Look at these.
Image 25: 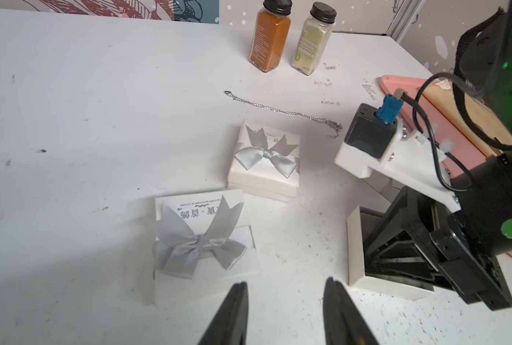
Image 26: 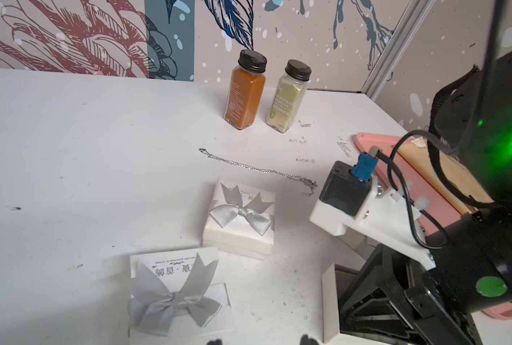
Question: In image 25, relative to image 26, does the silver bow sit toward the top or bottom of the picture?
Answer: Top

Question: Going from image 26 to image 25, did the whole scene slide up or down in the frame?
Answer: Up

